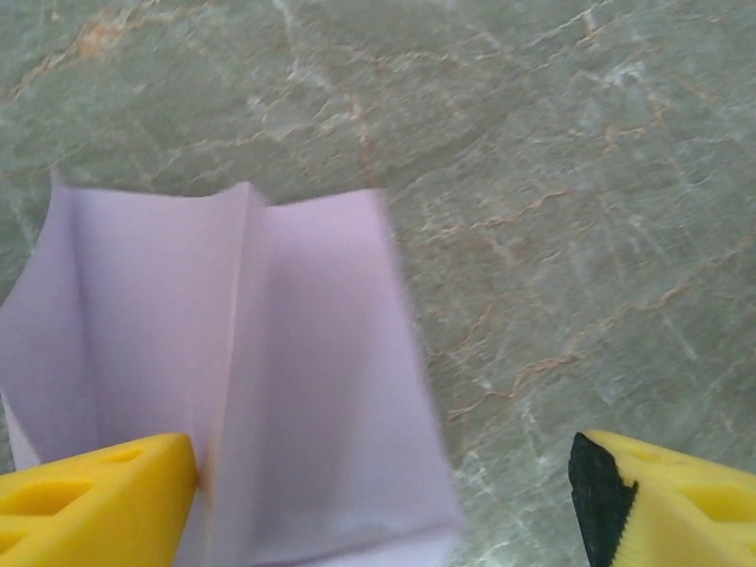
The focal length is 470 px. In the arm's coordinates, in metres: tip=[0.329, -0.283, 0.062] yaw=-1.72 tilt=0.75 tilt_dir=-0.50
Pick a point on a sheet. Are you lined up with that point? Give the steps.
Sheet: at (236, 366)
Spot straight below the gripper: (331, 439)
Offset right in the image ≈ -0.028 m
Offset up in the image ≈ 0.021 m
Image right, in the arm's axes = (cos(yaw), sin(yaw)) = (cos(-1.72), sin(-1.72)) = (-0.149, -0.989)
Image up, in the arm's axes = (-sin(yaw), cos(yaw)) = (0.989, -0.149)
Move = offset right × image right + offset up × image up = -0.028 × (-0.149, -0.989) + 0.021 × (0.989, -0.149) = (0.025, 0.025) m
New position = tip + move = (0.329, -0.283) + (0.025, 0.025) = (0.354, -0.258) m
Distance to move = √(0.025² + 0.025²) = 0.035 m
Lined up (within 0.02 m)? 0.035 ≥ 0.02, so no
